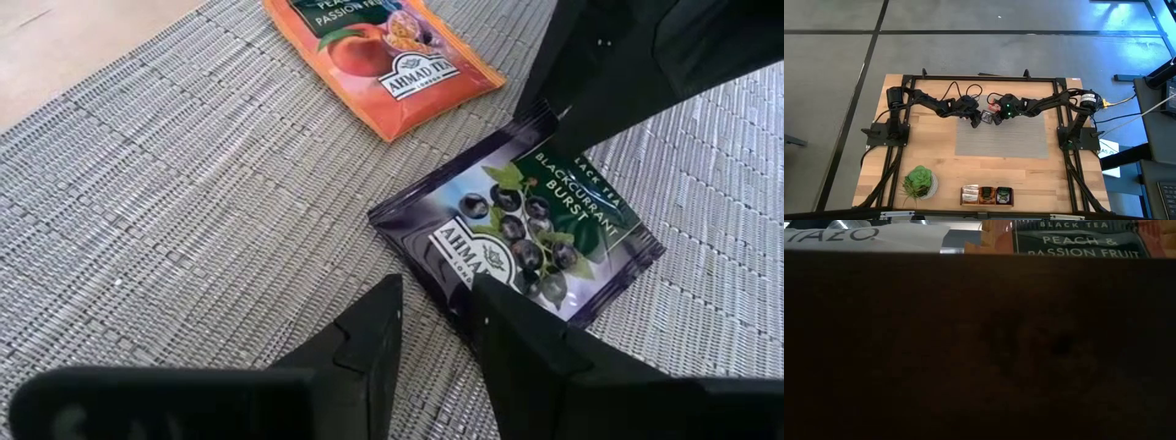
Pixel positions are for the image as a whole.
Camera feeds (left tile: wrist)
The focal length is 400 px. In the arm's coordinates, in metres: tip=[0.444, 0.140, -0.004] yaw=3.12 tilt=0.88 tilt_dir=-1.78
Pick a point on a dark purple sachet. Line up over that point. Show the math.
Dark purple sachet: pixel (521, 232)
Where the gripper would land: (418, 307)
Gap right in the image ≈ 0.032 m
Gap up in the image ≈ 0.024 m
Image right, in the arm's axes = (cos(yaw), sin(yaw)) = (cos(3.12), sin(3.12)) = (-1.000, 0.022)
Image up, in the arm's axes = (-sin(yaw), cos(yaw)) = (-0.022, -1.000)
Move = gap right * image right + gap up * image up = 0.032 * (-1.000, 0.022) + 0.024 * (-0.022, -1.000) = (-0.033, -0.023) m
Goal = tip + move = (0.444, 0.140) + (-0.033, -0.023) = (0.411, 0.117) m
Length of the move = sqrt((-0.033)^2 + (-0.023)^2) = 0.040 m
Lined up already (within 0.02 m)? 0.040 >= 0.02, so no
